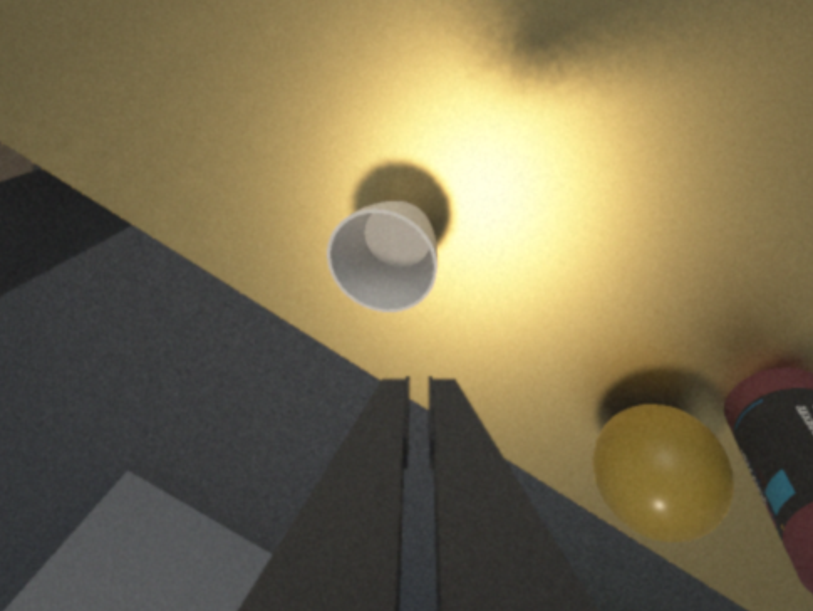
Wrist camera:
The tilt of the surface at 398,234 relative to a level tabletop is 0 degrees.
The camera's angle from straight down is 34 degrees.
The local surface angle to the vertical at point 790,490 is 0 degrees.
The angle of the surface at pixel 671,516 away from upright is 79 degrees.
